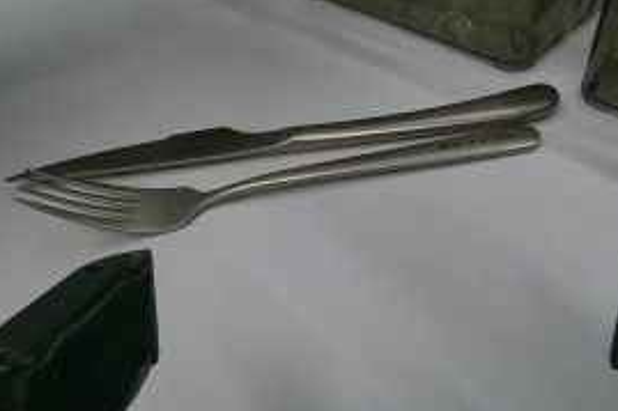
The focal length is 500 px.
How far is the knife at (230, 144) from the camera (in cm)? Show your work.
True size: about 21.7 cm
Edge pixels: (45, 170), (557, 100)
Size in the image = sqrt((557 - 45)^2 + (170 - 100)^2) = 517 px
Distance from the camera = focal length * true size / size in the image = 500 * 21.7 / 517 = 21.0 cm
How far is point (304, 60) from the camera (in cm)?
24.9
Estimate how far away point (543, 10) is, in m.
0.201
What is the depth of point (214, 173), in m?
0.205
